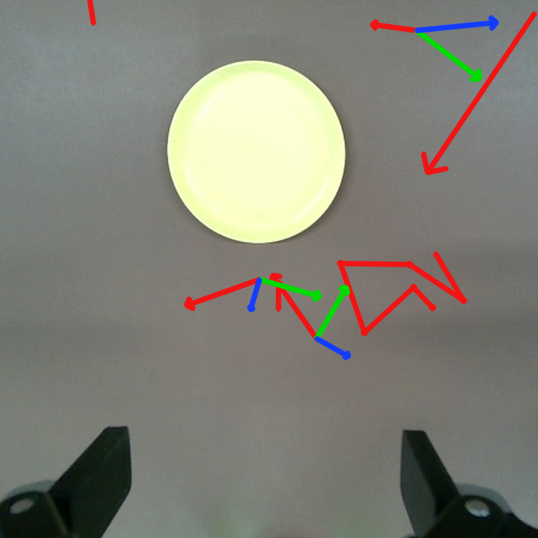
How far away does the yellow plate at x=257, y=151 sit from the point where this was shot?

Around 49.4 centimetres.

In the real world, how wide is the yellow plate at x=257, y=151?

Around 18.7 centimetres.

